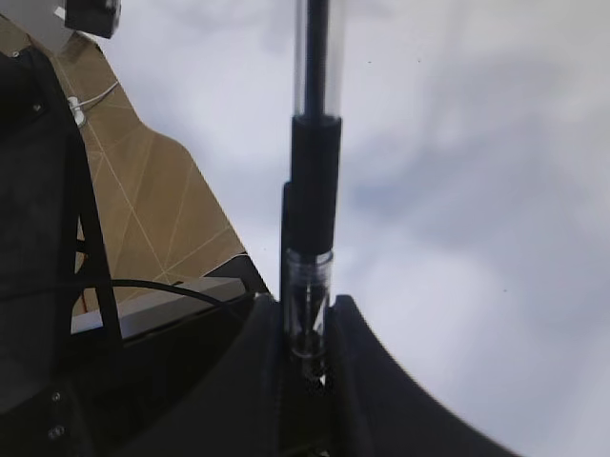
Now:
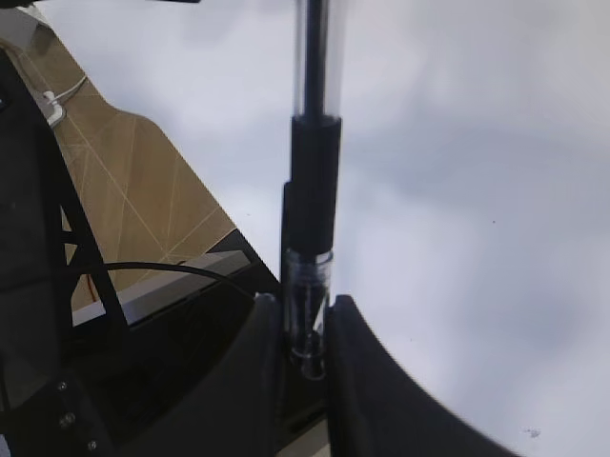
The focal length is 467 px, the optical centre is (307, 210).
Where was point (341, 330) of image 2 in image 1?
on the gripper
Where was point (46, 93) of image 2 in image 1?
[70, 99]
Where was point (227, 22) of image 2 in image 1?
[267, 62]
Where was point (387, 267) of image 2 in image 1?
[395, 319]
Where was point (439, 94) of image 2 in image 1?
[464, 157]
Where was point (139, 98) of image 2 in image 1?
[173, 122]
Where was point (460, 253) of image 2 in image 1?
[470, 315]
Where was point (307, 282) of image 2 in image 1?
moved
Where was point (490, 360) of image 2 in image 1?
[489, 427]
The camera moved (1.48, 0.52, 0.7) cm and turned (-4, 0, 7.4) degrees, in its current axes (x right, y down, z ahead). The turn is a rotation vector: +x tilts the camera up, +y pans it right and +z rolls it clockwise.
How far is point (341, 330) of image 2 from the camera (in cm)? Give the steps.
Same point in image 1: it moves with the camera, so can't triangulate
Estimated depth ≈ 9.5 cm
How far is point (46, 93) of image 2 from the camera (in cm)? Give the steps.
Same point in image 1: (70, 99)
Lens distortion: small
With the camera's turn undone = (70, 99) rotated by (4, 0, -7.4) degrees = (51, 96)
Disparity in x = 51 − 46 = 5 px, too small to triangulate
Estimated depth ≈ 150.5 cm
